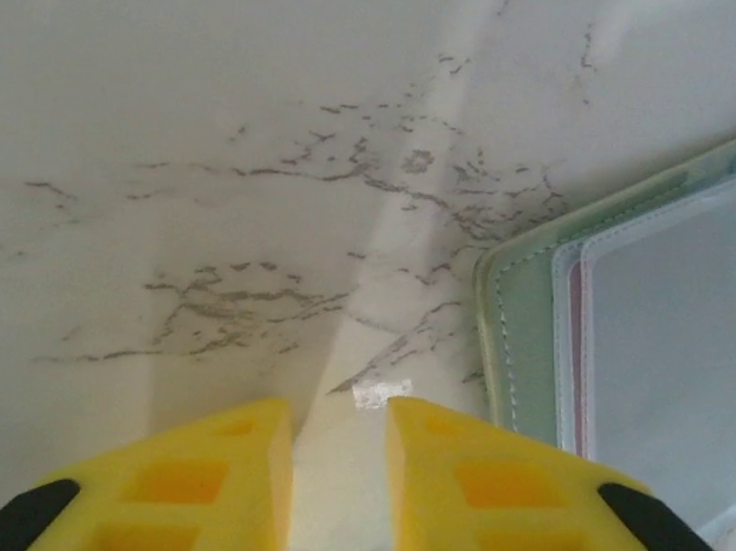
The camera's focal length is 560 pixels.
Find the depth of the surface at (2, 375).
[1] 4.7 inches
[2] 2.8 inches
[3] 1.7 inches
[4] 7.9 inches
2
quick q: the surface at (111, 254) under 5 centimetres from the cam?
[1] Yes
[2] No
2
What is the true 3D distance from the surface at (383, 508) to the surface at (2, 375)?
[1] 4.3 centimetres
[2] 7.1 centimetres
2
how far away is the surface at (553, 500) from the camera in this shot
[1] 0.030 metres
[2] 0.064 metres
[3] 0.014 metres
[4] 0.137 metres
2
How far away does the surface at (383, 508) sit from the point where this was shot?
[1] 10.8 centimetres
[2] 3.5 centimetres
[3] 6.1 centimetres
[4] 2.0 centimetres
1
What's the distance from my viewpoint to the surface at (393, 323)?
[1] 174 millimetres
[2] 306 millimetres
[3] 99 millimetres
3
